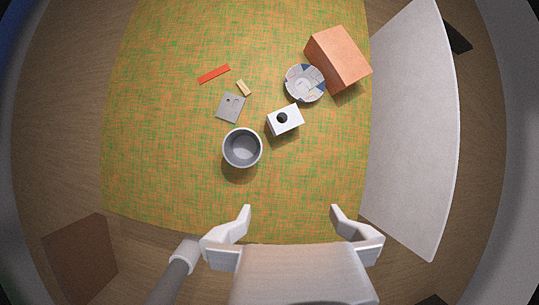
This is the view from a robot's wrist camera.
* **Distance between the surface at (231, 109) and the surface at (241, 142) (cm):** 9.3
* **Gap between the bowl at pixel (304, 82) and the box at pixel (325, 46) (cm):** 0.7
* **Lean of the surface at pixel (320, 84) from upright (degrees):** 46
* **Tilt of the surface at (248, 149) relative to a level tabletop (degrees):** 0
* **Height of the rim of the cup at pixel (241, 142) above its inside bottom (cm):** 8.3
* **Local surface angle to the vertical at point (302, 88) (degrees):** 90
